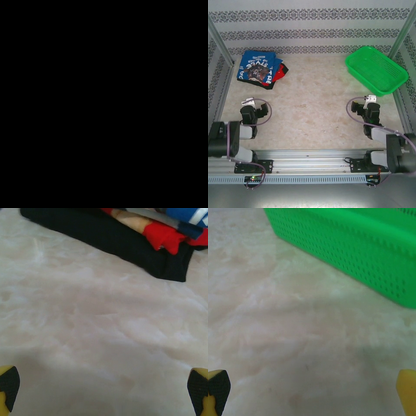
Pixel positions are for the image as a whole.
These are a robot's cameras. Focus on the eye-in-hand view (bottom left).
Distance of the red shirt located at <169, 238> from the lens? Round it. Answer: 18 cm
Need to know: does aligning with the red shirt located at <169, 238> require a leftward move of the jaws? Answer: nope
